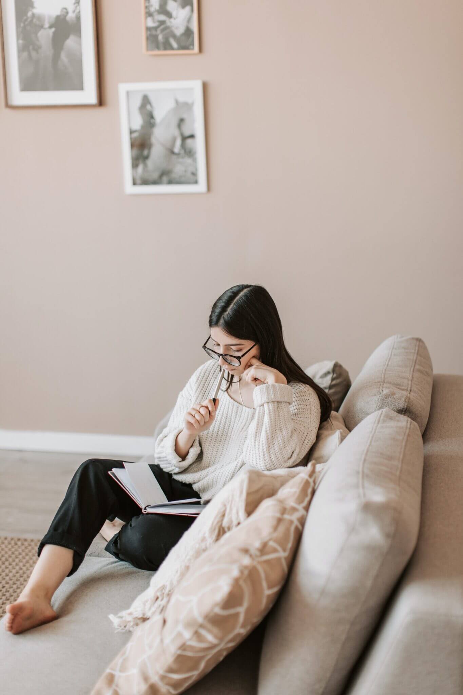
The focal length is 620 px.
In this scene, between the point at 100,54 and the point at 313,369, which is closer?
the point at 313,369

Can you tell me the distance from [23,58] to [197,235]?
3.49 feet

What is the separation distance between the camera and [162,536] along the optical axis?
54.8 inches

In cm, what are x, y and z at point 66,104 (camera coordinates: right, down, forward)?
(-71, -105, 267)

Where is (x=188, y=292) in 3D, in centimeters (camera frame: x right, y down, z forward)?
(-19, -25, 278)

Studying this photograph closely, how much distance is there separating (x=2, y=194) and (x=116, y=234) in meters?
0.57

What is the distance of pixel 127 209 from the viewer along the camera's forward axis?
2752 mm

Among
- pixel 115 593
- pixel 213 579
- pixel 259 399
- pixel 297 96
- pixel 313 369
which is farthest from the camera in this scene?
pixel 297 96

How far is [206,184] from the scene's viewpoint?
2662mm

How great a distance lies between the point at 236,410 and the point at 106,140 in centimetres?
157

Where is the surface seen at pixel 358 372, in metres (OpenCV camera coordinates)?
(0.56, 0.11, 2.72)

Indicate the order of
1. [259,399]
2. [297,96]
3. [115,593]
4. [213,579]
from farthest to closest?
[297,96] → [259,399] → [115,593] → [213,579]

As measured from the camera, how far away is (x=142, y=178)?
270 cm

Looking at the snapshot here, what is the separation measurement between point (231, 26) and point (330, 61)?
43 centimetres

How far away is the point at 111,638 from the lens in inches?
45.1

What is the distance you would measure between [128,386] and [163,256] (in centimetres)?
64

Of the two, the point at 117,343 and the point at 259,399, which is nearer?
the point at 259,399

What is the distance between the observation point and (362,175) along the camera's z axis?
2.54 metres

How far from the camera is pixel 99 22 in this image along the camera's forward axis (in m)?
2.60

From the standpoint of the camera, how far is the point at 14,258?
2885mm

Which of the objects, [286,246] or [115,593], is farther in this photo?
[286,246]

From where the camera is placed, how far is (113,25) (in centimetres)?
259

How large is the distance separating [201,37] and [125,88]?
38cm
